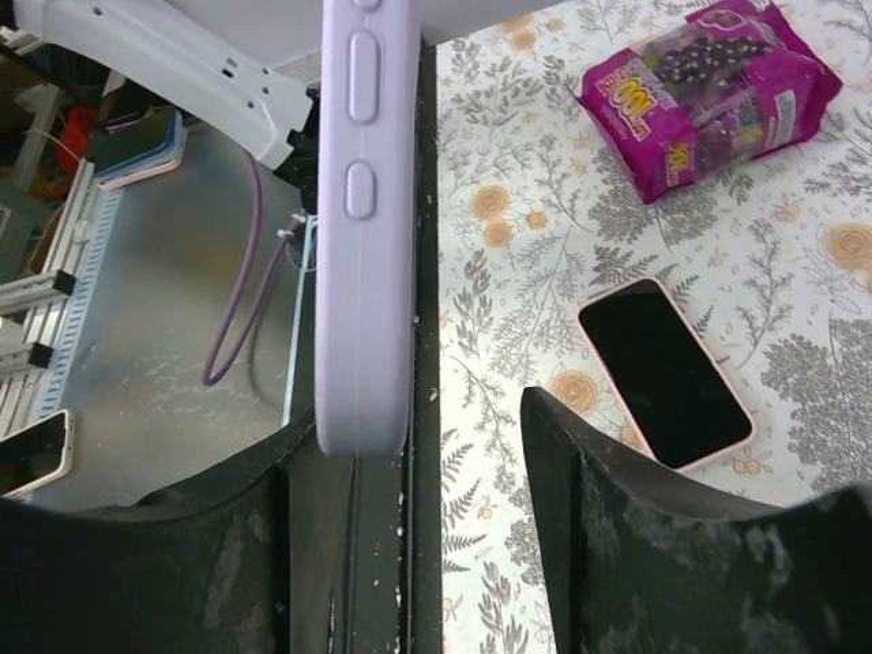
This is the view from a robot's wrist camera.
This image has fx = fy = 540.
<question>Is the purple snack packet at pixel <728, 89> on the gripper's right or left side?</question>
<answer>right</answer>
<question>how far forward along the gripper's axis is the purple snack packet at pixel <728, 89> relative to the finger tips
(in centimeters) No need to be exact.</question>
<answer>32</answer>
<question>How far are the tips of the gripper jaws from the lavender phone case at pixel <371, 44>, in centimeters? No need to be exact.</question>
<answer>10</answer>
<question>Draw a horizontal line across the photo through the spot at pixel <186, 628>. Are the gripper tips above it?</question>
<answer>yes</answer>
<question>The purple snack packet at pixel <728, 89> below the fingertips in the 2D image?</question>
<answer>no</answer>
